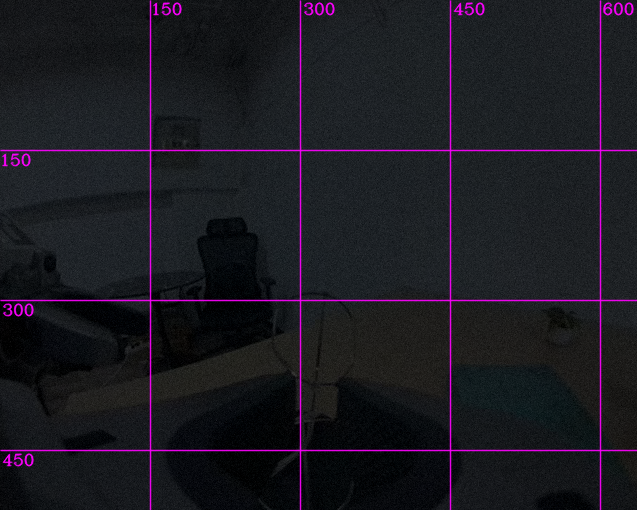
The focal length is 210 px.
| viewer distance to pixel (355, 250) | 1087 millimeters |
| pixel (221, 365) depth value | 344 millimeters |
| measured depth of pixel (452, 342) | 382 millimeters |
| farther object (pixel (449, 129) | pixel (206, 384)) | pixel (449, 129) |
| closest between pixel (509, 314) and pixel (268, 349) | pixel (268, 349) |
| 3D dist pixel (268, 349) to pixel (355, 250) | 777 millimeters |
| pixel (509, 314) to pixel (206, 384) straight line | 765 millimeters |
